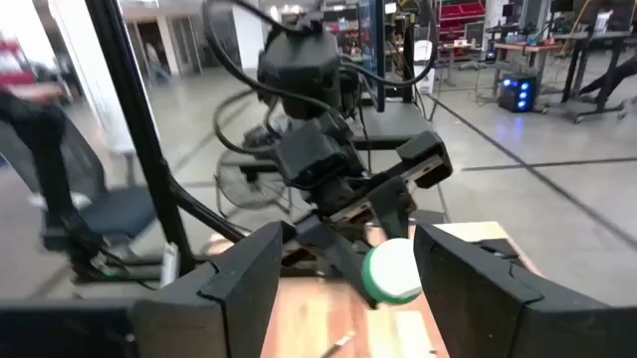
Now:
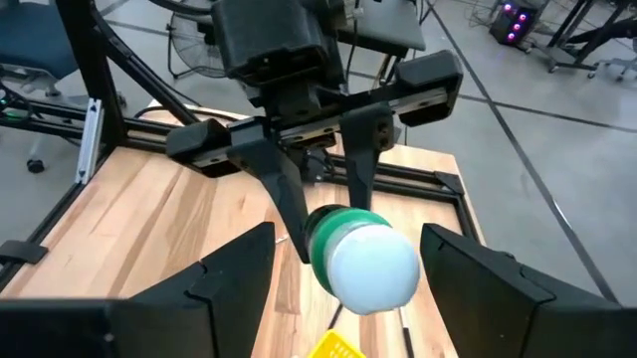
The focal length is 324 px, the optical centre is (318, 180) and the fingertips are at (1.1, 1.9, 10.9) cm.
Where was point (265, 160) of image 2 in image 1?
[323, 238]
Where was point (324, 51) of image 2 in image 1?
[344, 155]
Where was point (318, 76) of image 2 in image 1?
[345, 171]
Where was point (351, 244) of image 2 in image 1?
[377, 258]
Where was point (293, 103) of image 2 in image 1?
[333, 193]
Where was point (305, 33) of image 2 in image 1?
[328, 148]
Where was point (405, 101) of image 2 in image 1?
[413, 171]
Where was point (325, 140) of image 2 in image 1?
[365, 216]
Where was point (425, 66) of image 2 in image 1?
[415, 143]
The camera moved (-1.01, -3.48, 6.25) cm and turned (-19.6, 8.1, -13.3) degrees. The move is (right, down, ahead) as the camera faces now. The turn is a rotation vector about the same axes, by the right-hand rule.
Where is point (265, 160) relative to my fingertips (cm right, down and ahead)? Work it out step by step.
In image 1: (323, 238)
Lens distortion: small
Corrected for the turn = (323, 238) rotated by (19.6, -8.1, 13.3) degrees = (276, 121)
Shift in y = 121 − 160 = -39 px
Pixels from centre = 121 − 180 = -59 px
Depth = (focal length × move down − pixels from centre × move ahead) ÷ shift = (324 × (-3.48) − (-59) × 6.25) ÷ (-39) = (-1127.52 − (-368.75)) ÷ (-39) = -758.77 ÷ (-39) = 19.5 cm
Right of the camera = (x − centre x) × depth ÷ focal length = (265 − 318) × 19.5 ÷ 324 = -3.2 cm
Down from the camera = (y − centre y) × depth ÷ focal length = (160 − 180) × 19.5 ÷ 324 = -1.2 cm
From the fingertips = (right, down, depth) − fingertips = (-3.2, -1.2, 19.5) − (1.1, 1.9, 10.9) = (-4.3, -3.1, 8.6) cm
Would closing now pinch that exact spot? no
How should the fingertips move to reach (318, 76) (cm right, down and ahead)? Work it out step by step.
In image 1: (345, 171)
Lens distortion: small
Corrected for the turn = (345, 171) rotated by (19.6, -8.1, 13.3) degrees = (314, 57)
Shift in y = 57 − 76 = -19 px
Pixels from centre = 57 − 180 = -123 px
Depth = (focal length × move down − pixels from centre × move ahead) ÷ shift = (324 × (-3.48) − (-123) × 6.25) ÷ (-19) = (-1127.52 − (-768.75)) ÷ (-19) = -358.77 ÷ (-19) = 18.9 cm
Right of the camera = (x − centre x) × depth ÷ focal length = (318 − 318) × 18.9 ÷ 324 = 0.0 cm
Down from the camera = (y − centre y) × depth ÷ focal length = (76 − 180) × 18.9 ÷ 324 = -6.1 cm
From the fingertips = (right, down, depth) − fingertips = (0.0, -6.1, 18.9) − (1.1, 1.9, 10.9) = (-1.1, -8.0, 8.0) cm
Would closing now pinch that exact spot? no
